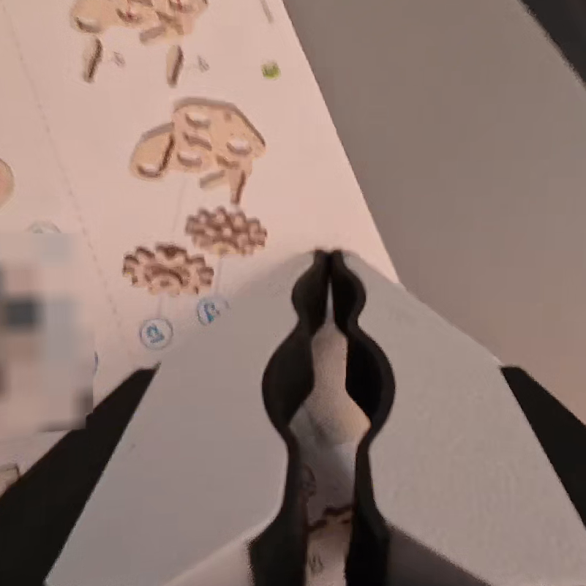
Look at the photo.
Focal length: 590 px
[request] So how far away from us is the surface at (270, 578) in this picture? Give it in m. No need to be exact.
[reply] 0.07
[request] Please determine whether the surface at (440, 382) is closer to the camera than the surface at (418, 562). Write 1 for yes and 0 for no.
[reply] 0
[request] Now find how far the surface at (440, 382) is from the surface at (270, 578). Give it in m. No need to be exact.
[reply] 0.04
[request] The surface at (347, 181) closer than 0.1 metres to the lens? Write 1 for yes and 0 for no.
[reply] 0
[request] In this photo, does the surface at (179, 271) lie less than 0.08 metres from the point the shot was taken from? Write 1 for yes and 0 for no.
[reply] 0
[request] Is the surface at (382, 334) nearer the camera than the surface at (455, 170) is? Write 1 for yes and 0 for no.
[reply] 1
